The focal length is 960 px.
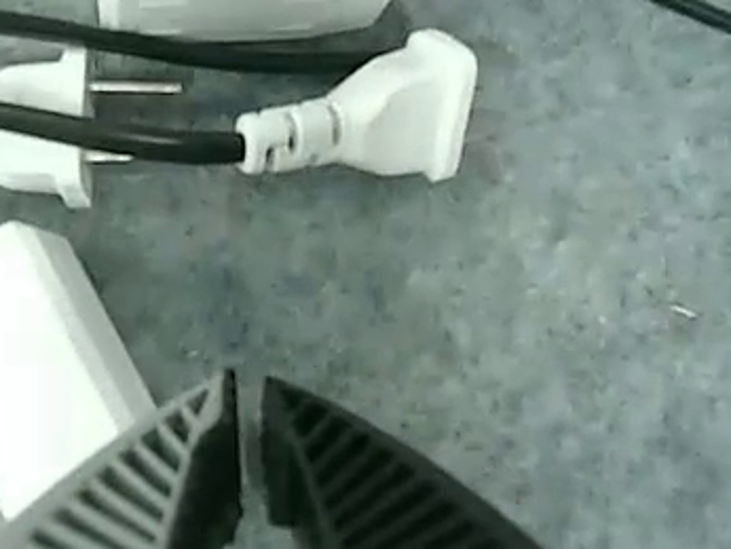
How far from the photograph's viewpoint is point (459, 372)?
0.15 metres

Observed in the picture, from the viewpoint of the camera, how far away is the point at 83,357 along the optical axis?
131mm

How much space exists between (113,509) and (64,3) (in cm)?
8.5

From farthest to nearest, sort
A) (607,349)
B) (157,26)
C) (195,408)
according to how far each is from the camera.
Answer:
1. (607,349)
2. (157,26)
3. (195,408)

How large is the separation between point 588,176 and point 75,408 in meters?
0.09

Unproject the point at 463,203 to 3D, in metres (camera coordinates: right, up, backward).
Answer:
(0.016, 0.011, -0.155)

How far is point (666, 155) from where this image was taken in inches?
6.38

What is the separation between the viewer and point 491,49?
0.16m

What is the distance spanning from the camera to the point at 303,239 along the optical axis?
149mm

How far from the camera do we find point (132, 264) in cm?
14.4

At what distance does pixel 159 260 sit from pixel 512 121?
0.200 feet

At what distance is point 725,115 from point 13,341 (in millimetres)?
119

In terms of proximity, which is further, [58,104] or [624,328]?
[624,328]

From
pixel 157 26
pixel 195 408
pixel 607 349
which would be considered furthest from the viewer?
pixel 607 349

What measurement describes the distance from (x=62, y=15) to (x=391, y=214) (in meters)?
0.06

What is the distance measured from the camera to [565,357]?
0.518ft

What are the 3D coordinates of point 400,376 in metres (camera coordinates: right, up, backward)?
(0.005, -0.016, -0.152)

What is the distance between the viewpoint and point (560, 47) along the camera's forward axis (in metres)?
0.16

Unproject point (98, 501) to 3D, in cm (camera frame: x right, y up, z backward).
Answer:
(-2.7, -2.3, -9.8)

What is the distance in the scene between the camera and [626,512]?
159mm

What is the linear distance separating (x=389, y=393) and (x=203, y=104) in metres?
0.05

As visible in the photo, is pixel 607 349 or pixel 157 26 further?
pixel 607 349
